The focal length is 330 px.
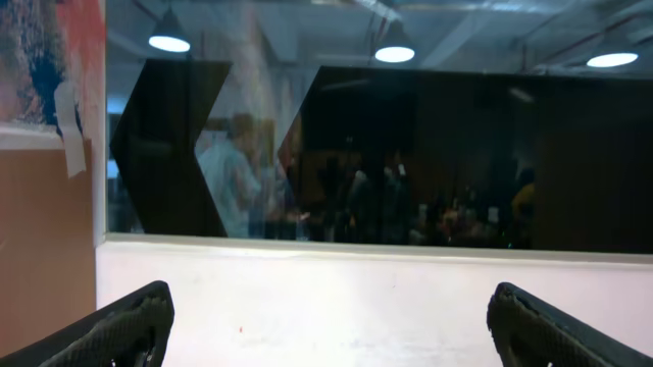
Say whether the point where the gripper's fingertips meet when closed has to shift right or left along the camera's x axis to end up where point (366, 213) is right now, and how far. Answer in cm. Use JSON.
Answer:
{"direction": "right", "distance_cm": 9.3}

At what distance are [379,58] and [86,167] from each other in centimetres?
70.6

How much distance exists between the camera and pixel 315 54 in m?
0.777

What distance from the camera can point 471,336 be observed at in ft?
2.573

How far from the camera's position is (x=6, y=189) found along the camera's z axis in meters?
0.551

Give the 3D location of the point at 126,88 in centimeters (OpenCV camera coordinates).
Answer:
(-47.7, -22.5, 77.3)

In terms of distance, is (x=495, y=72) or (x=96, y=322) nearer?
(x=96, y=322)

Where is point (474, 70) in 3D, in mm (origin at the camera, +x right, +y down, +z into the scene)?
(348, -270, 786)

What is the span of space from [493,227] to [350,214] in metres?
0.353

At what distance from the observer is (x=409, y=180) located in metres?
0.801

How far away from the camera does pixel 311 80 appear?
0.782 meters

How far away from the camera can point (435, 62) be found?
78.4 cm

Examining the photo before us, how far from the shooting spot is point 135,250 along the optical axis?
2.577ft

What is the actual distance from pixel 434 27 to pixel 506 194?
438mm

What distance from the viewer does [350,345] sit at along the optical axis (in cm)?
78.9

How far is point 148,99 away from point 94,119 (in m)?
0.123

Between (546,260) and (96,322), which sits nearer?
(96,322)

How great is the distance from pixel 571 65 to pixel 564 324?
37.32 inches

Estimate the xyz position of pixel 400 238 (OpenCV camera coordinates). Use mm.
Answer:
(174, 132, 808)

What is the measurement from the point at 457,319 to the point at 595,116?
1.952ft

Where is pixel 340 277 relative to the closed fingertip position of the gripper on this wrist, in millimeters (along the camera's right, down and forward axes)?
(28, 187, 684)

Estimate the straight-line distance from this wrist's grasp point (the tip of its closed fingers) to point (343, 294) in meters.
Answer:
0.723

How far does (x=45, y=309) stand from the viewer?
63.9cm

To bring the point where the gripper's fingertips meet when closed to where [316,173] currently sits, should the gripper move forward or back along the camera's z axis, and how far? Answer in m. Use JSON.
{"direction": "forward", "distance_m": 0.700}

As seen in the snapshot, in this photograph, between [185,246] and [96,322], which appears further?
[185,246]
